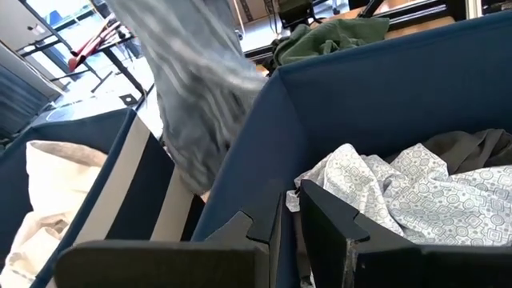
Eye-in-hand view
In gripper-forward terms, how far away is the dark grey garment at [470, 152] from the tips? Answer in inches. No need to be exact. 4 inches
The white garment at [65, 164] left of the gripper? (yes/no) yes
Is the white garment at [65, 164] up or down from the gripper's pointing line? down
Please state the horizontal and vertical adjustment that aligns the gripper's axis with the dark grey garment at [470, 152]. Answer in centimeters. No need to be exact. right: 16 centimeters, down: 2 centimeters
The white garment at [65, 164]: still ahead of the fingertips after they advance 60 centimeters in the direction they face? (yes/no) no
